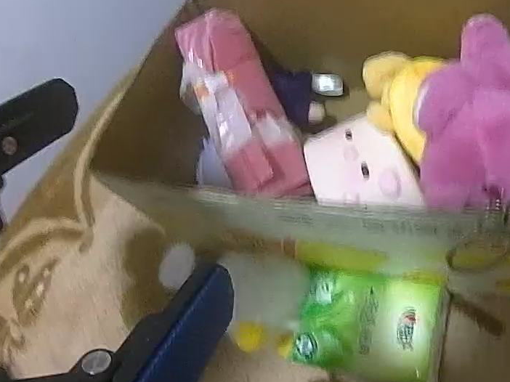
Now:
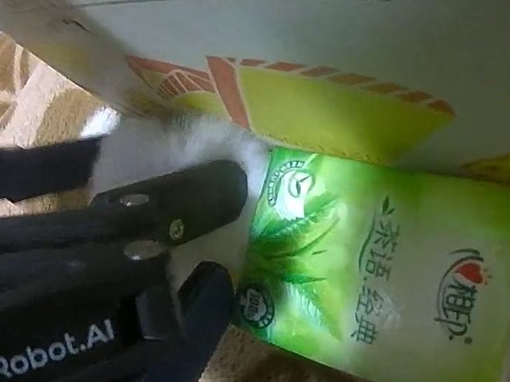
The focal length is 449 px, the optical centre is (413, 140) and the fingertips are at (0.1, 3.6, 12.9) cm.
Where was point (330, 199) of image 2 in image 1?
[344, 291]
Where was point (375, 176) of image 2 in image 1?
[365, 279]
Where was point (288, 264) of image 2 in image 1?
[323, 322]
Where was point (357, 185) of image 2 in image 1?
[356, 284]
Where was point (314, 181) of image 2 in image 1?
[335, 283]
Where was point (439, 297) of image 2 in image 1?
[397, 330]
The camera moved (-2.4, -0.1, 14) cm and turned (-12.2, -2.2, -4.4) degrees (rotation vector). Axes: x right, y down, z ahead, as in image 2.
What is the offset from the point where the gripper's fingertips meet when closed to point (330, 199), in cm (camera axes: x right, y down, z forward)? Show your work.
In image 1: (344, 291)
Lens distortion: too large to triangulate
Depth by eye ≈ 11.2 cm
Right of the camera = (x - centre x) * depth / focal length = (330 - 413) * 11.2 / 449 = -2.1 cm
Down from the camera = (y - centre y) * depth / focal length = (199 - 140) * 11.2 / 449 = 1.5 cm
From the fingertips = (right, down, depth) - fingertips = (-2.1, 1.5, 11.2) - (0.1, 3.6, 12.9) = (-2.2, -2.1, -1.7) cm
Between the fingers? no
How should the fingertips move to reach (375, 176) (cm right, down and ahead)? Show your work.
In image 1: (365, 279)
Lens distortion: too large to triangulate
Depth by eye ≈ 10.9 cm
Right of the camera = (x - centre x) * depth / focal length = (375 - 413) * 10.9 / 449 = -0.9 cm
Down from the camera = (y - centre y) * depth / focal length = (176 - 140) * 10.9 / 449 = 0.9 cm
From the fingertips = (right, down, depth) - fingertips = (-0.9, 0.9, 10.9) - (0.1, 3.6, 12.9) = (-1.0, -2.7, -2.0) cm
Between the fingers? no
